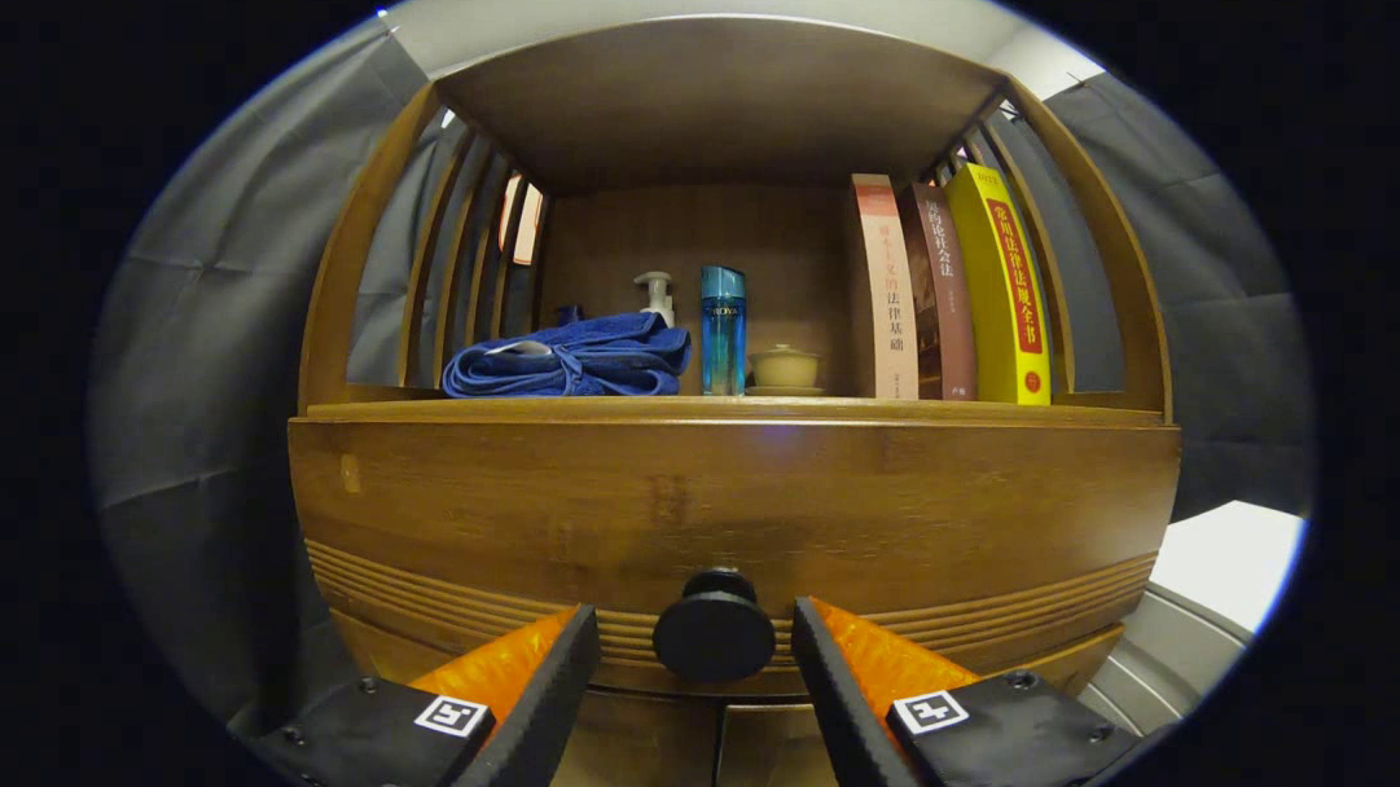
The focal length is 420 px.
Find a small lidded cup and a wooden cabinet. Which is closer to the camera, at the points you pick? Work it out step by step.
Small lidded cup: pixel (782, 368), depth: about 49.7 cm
Wooden cabinet: pixel (733, 491), depth: about 17.7 cm
Comparison: 17.7 < 49.7
Answer: wooden cabinet
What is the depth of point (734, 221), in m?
0.555
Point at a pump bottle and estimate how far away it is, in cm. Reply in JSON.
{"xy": [658, 297], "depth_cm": 54.2}
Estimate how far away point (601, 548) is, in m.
0.182
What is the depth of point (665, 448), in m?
0.179
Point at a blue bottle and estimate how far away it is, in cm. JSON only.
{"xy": [723, 329], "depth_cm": 52.2}
